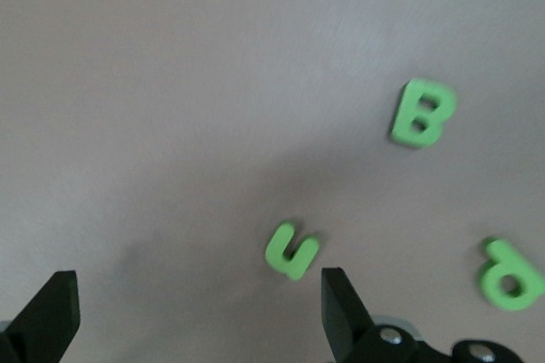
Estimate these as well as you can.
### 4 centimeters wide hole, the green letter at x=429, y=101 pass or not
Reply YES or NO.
YES

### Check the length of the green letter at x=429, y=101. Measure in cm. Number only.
2.8

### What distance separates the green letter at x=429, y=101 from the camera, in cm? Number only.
17.3

